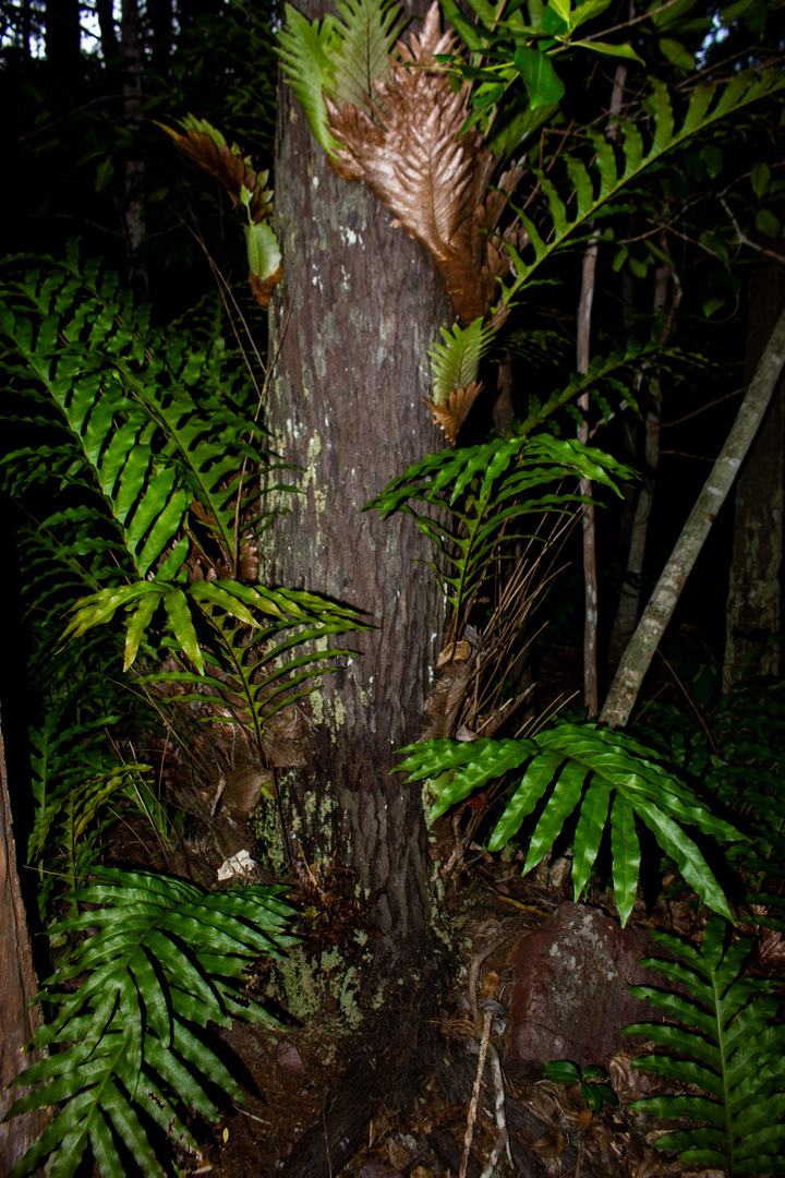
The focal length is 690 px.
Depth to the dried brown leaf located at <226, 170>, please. Somewhere near 1.49 m.
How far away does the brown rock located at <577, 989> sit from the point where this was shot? About 1.61 m.
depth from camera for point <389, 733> 1.54 m.
